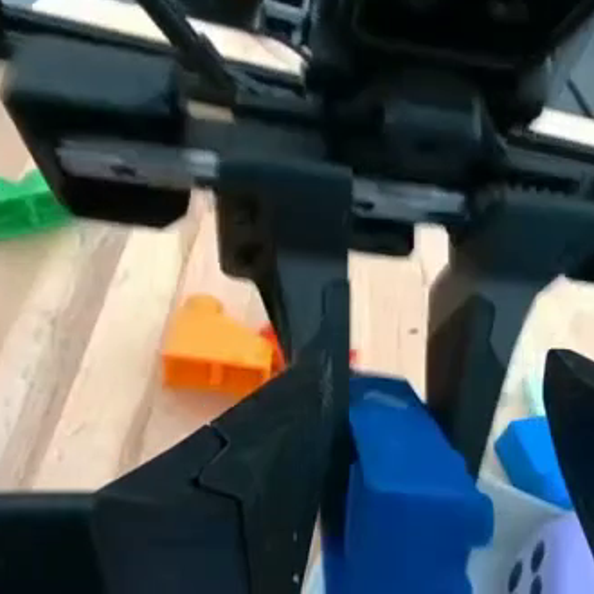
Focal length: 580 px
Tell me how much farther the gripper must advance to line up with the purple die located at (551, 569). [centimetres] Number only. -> 10.8
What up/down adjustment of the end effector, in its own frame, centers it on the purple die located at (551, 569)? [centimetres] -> 16.8 down
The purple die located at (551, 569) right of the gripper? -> Yes.
